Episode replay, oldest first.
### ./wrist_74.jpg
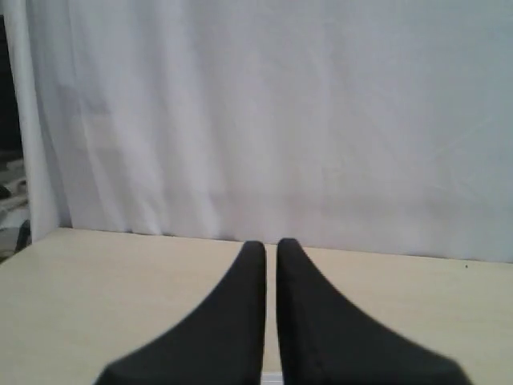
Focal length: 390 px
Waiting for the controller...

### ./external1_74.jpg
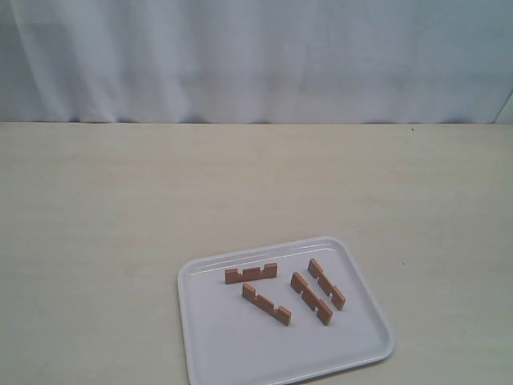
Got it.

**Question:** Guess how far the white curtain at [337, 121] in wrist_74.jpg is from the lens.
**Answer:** As far as I can tell, the white curtain at [337, 121] in wrist_74.jpg is 68 cm from the camera.

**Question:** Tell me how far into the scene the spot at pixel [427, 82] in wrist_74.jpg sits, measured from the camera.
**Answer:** The spot at pixel [427, 82] in wrist_74.jpg lies at roughly 62 cm from the camera.

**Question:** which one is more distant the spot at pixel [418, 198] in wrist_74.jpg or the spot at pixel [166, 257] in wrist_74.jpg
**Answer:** Comparing the spot at pixel [166, 257] in wrist_74.jpg and the spot at pixel [418, 198] in wrist_74.jpg, the more distant object is the spot at pixel [166, 257] in wrist_74.jpg.

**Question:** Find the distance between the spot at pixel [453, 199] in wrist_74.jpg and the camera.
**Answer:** Relative to the camera, the spot at pixel [453, 199] in wrist_74.jpg sits at a depth of 68 cm.

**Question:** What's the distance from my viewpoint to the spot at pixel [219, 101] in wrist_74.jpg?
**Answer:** The range from the camera to the spot at pixel [219, 101] in wrist_74.jpg is 72 cm.

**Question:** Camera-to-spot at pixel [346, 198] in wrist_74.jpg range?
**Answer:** The depth of the spot at pixel [346, 198] in wrist_74.jpg is 73 cm.

